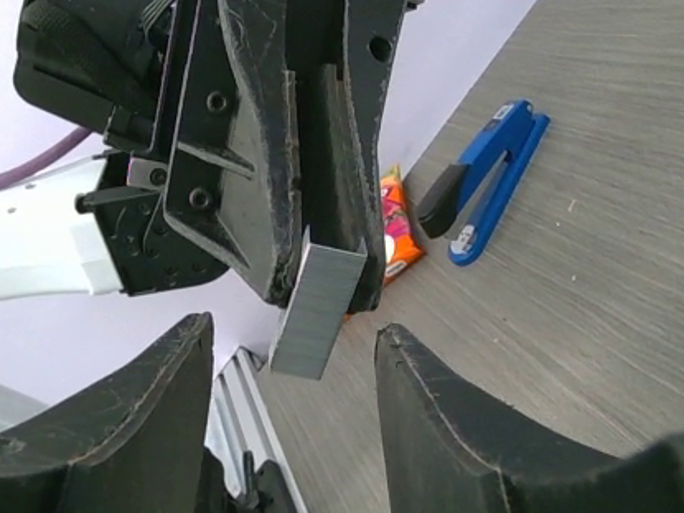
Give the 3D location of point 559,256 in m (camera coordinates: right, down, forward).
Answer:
(0.160, 0.000, 0.485)

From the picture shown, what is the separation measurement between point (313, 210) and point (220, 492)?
0.387 meters

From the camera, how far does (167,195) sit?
0.632 ft

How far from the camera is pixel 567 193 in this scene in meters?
0.513

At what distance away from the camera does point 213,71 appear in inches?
7.38

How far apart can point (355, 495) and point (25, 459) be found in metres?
0.486

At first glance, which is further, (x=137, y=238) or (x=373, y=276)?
(x=137, y=238)

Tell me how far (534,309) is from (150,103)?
0.321 metres

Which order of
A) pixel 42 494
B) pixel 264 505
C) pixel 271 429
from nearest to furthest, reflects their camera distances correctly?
pixel 42 494 → pixel 264 505 → pixel 271 429

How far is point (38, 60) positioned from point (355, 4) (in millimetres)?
142

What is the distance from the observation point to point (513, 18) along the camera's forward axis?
75.9cm

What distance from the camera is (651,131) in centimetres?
48.0

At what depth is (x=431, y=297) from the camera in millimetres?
574

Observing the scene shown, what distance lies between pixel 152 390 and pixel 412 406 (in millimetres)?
39

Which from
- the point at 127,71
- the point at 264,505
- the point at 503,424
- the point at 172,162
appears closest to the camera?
the point at 503,424

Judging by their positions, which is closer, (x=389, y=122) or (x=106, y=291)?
(x=106, y=291)

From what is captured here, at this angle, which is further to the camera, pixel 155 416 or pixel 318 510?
pixel 318 510

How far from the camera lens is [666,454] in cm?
3.7

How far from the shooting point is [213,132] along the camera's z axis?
190 mm

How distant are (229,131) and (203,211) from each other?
0.085ft

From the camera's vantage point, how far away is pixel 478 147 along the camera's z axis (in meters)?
0.554

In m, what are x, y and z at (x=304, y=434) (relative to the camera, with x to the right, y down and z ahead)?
(-0.037, 0.170, 0.616)

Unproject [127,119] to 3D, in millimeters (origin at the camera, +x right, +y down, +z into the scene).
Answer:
(-92, -59, 271)
